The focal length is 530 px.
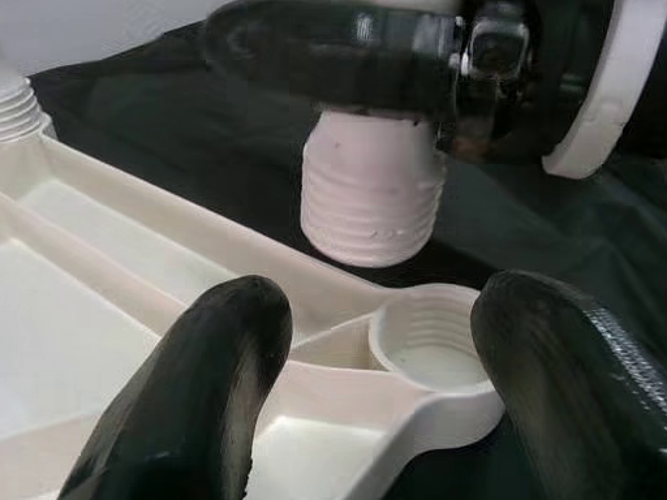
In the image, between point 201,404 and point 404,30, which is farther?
point 404,30

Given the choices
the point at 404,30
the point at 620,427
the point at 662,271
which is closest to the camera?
the point at 620,427

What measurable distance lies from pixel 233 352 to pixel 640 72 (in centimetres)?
10.5

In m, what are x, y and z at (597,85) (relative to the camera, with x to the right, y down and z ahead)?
(0.059, -0.037, 0.119)

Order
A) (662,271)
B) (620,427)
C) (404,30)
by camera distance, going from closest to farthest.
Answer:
(620,427) < (404,30) < (662,271)

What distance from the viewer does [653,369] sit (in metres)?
0.063

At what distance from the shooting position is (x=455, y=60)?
120mm

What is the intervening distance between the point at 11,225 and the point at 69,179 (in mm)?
45

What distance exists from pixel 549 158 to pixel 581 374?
86 mm

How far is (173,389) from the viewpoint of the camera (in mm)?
63

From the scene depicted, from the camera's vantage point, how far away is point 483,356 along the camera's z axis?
9.6 centimetres

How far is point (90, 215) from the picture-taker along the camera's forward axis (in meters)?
0.325

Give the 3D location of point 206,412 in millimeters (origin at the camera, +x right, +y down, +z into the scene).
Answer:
(-15, 19, 62)

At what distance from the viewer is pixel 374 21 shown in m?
0.118

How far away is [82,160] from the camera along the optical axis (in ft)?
1.092

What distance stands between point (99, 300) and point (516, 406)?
244 millimetres

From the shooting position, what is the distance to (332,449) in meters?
0.186

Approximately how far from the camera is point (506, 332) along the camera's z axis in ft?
0.284

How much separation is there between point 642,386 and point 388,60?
0.085m

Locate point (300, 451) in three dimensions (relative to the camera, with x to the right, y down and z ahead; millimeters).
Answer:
(-12, 71, 187)

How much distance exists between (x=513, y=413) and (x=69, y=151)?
1.085ft
